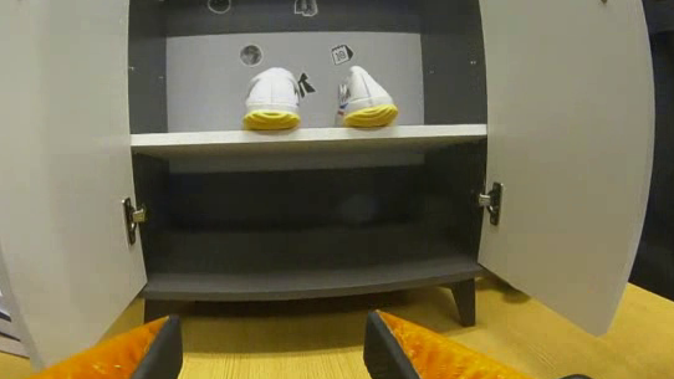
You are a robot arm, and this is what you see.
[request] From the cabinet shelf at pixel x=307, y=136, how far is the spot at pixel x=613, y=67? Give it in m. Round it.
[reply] roughly 0.32 m
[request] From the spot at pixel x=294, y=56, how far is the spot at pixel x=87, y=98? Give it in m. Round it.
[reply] roughly 0.44 m
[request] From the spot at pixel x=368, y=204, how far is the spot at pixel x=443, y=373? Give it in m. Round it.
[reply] roughly 0.60 m
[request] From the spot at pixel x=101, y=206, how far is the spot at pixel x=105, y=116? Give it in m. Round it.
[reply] roughly 0.10 m
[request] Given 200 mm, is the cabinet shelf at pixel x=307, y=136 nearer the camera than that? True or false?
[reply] false
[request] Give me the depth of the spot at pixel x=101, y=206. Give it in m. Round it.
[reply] roughly 0.33 m
